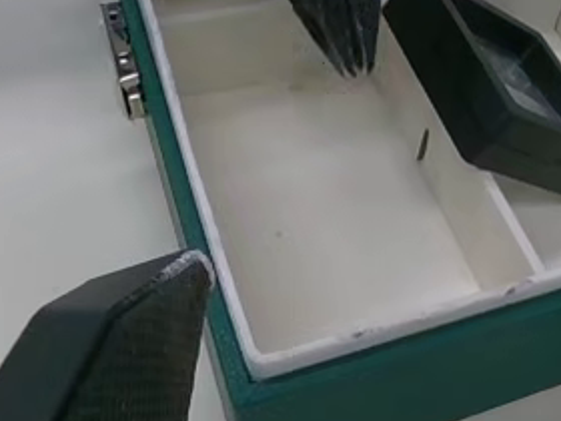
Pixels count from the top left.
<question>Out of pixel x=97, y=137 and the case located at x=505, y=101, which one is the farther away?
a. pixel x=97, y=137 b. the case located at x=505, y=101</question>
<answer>a. pixel x=97, y=137</answer>
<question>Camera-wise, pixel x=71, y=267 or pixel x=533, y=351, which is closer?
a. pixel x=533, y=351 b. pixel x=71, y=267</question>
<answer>a. pixel x=533, y=351</answer>
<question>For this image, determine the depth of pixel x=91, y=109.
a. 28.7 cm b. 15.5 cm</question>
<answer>a. 28.7 cm</answer>
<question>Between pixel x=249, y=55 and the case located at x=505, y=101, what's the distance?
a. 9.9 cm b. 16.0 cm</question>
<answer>a. 9.9 cm</answer>
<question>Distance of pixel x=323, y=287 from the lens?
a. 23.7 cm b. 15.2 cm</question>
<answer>a. 23.7 cm</answer>
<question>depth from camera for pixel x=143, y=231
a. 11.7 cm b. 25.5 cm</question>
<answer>b. 25.5 cm</answer>
